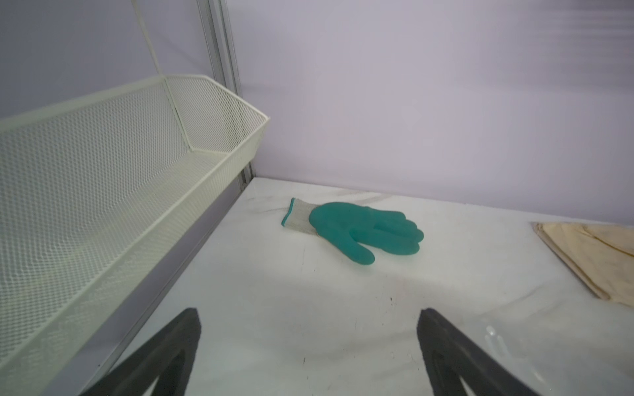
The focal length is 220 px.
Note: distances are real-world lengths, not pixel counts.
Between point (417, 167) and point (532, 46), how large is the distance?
8.76 inches

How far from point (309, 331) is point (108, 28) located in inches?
15.23

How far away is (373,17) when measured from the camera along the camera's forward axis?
344mm

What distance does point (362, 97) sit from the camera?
40.9cm

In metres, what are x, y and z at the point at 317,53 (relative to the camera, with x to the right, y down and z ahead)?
(0.007, -0.233, 0.390)

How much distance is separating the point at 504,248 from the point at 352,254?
247 mm

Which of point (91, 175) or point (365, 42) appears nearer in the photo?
point (91, 175)

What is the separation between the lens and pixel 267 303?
291 millimetres

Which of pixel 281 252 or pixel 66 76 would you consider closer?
pixel 66 76

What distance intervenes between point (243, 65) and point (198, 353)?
1.447 ft

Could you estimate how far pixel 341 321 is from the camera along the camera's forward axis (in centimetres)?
27.1

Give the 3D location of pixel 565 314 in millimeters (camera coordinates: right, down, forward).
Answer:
(312, 139, 273)

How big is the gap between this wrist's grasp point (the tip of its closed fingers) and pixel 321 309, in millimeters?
208

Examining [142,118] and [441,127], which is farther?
[441,127]

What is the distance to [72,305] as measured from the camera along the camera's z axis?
0.12 metres

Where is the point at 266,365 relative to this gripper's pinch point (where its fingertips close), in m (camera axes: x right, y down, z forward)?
(-0.051, 0.121, 0.142)

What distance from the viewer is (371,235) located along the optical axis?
0.36m

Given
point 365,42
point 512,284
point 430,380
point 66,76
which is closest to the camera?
point 430,380

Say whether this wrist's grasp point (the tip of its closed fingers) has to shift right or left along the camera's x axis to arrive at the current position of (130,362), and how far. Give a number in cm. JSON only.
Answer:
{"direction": "left", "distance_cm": 5.3}

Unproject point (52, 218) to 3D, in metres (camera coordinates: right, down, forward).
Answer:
(-0.219, 0.018, 0.186)

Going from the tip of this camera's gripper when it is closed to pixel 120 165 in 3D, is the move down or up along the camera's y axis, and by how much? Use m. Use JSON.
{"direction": "up", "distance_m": 0.080}

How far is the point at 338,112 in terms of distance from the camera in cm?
43.3

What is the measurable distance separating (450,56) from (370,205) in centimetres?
26.1

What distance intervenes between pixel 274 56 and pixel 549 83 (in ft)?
1.45

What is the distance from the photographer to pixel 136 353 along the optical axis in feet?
0.22

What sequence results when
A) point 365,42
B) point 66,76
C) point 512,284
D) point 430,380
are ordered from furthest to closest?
point 365,42
point 512,284
point 66,76
point 430,380

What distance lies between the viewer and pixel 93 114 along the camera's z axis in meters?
0.21
